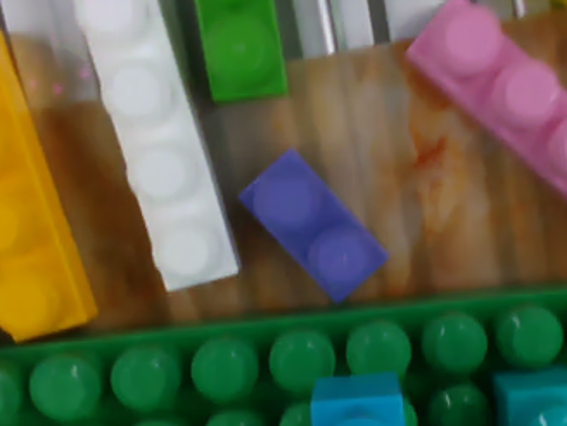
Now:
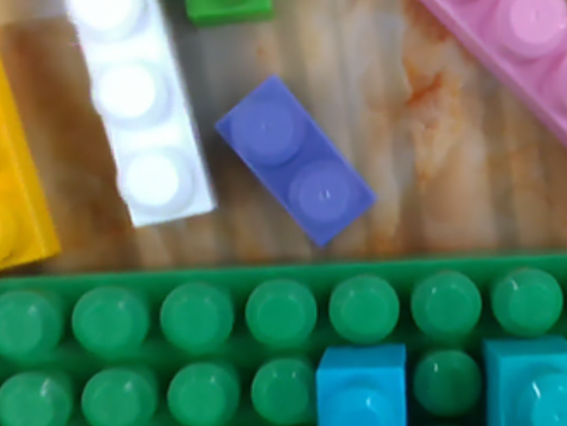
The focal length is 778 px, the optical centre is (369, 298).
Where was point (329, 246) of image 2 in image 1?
[345, 301]
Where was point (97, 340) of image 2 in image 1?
[134, 396]
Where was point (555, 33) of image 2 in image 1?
[547, 107]
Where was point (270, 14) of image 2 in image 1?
[285, 93]
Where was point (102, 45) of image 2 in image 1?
[136, 132]
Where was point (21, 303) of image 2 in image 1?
[64, 367]
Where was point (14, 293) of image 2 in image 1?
[57, 357]
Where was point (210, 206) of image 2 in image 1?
[235, 269]
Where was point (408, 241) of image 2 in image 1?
[419, 292]
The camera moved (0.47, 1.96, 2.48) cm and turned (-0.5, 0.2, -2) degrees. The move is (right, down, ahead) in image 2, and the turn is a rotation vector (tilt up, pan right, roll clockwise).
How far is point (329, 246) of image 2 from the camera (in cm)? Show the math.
Same point in image 1: (345, 301)
Lens distortion: small
Corrected for the turn = (345, 301) rotated by (0.5, -0.2, 2) degrees = (342, 293)
Disparity in y = 293 - 246 = 47 px
Pixels from centre = 293 - 298 = -5 px
Depth = (focal length * move down - pixels from centre * move ahead) / disparity = (778 * 1.96 - (-5) * 2.48) / 47 = (1524.88 - (-12.4)) / 47 = 1537.28 / 47 = 32.7 cm
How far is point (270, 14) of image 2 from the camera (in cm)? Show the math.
Same point in image 1: (285, 93)
Lens distortion: small
Corrected for the turn = (285, 93) rotated by (0.5, -0.2, 2) degrees = (289, 83)
Disparity in y = 83 - 14 = 69 px
Pixels from centre = 83 - 298 = -215 px
Depth = (focal length * move down - pixels from centre * move ahead) / disparity = (778 * 1.96 - (-215) * 2.48) / 69 = (1524.88 - (-533.2)) / 69 = 2058.08 / 69 = 29.8 cm
